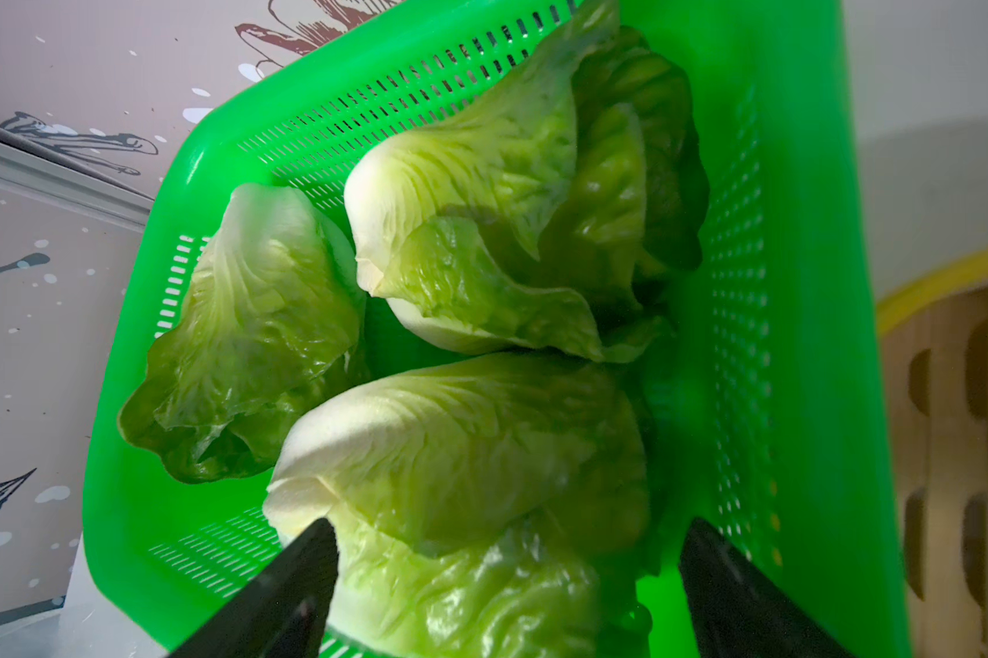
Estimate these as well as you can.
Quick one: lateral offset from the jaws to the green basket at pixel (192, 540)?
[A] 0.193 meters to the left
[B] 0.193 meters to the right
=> [A] 0.193 meters to the left
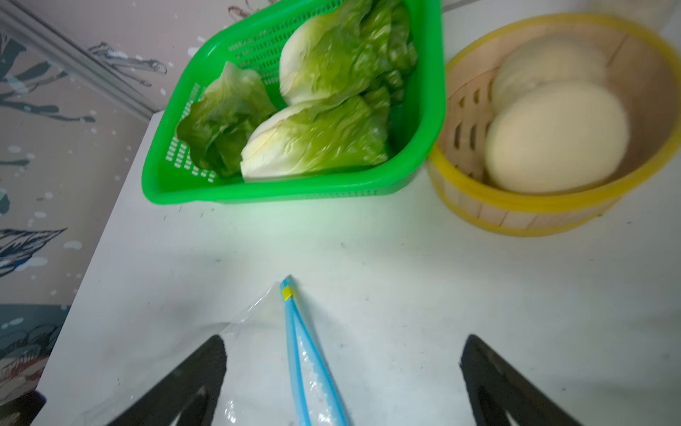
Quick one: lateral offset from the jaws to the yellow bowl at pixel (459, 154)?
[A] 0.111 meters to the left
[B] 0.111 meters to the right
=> [B] 0.111 meters to the right
